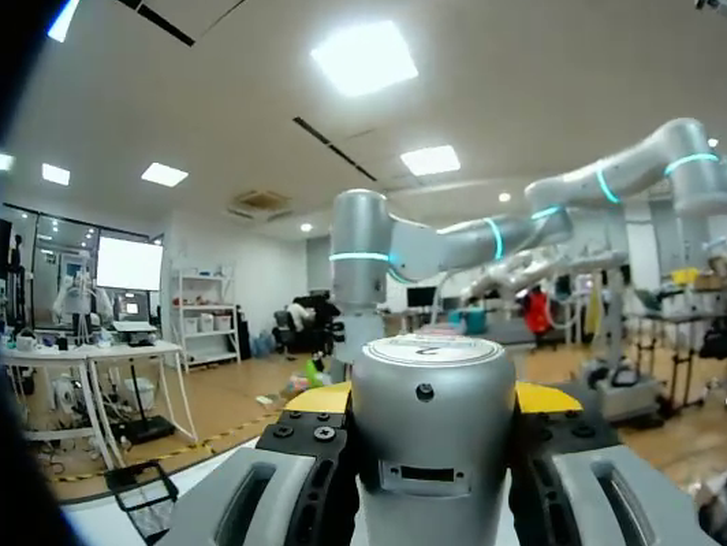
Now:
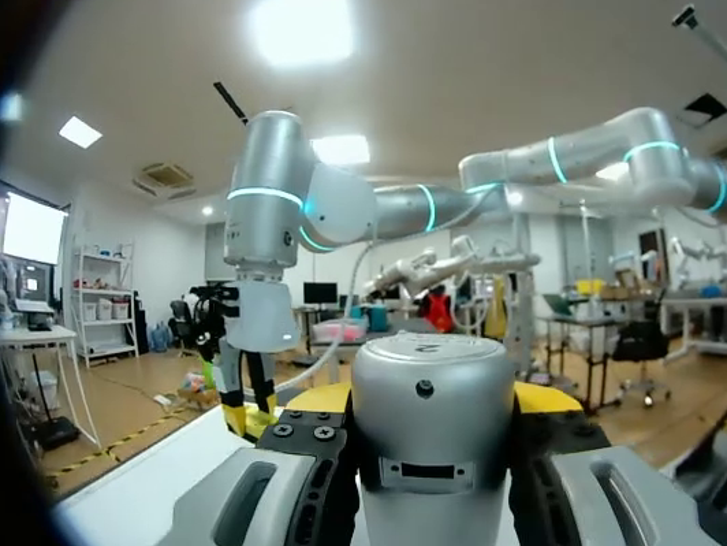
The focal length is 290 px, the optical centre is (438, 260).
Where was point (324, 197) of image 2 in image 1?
[403, 250]
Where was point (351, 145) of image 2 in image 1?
[440, 155]
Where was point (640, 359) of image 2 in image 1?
[725, 356]
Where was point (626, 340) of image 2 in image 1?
[711, 335]
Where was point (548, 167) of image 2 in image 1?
[598, 190]
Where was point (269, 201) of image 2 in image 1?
[361, 263]
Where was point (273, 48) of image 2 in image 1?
[342, 81]
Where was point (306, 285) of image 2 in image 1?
[410, 290]
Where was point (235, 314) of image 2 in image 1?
[342, 340]
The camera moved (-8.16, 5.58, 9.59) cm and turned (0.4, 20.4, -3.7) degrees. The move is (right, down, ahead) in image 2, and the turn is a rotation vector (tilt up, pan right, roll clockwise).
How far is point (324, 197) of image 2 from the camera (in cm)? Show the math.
Same point in image 1: (403, 250)
Lens distortion: too large to triangulate
Depth by eye ≈ 34.3 cm
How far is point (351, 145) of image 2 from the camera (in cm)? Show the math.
Same point in image 1: (440, 155)
Lens distortion: too large to triangulate
Depth by eye ≈ 298.7 cm
